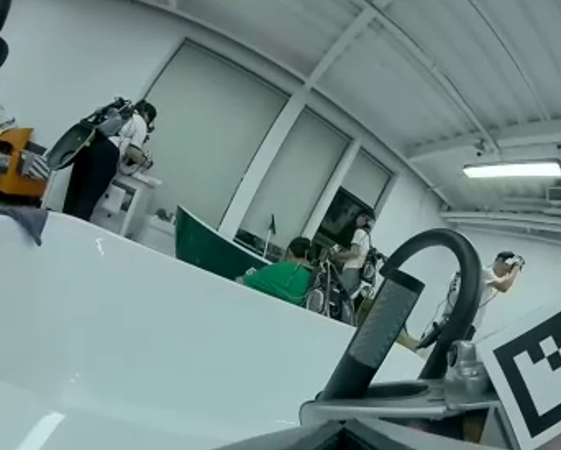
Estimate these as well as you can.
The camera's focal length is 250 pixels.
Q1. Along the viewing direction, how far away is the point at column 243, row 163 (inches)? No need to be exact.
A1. Roughly 131 inches.

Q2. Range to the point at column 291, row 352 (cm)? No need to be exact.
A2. Approximately 78 centimetres.

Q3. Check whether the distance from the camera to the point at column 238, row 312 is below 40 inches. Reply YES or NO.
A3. YES

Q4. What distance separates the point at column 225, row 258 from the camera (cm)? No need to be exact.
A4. It's roughly 246 centimetres from the lens.

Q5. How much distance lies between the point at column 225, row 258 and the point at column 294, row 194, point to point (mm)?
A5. roughly 1442 millimetres

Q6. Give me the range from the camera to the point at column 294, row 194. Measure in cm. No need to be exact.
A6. Somewhere near 348 centimetres.

